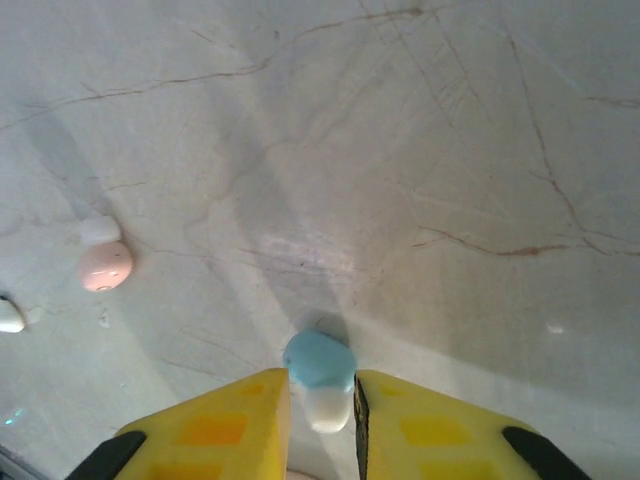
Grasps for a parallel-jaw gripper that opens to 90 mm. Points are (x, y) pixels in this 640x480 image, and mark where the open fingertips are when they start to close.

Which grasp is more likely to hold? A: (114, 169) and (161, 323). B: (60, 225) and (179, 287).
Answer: B

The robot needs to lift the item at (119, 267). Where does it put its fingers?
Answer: [[78, 234], [157, 273]]

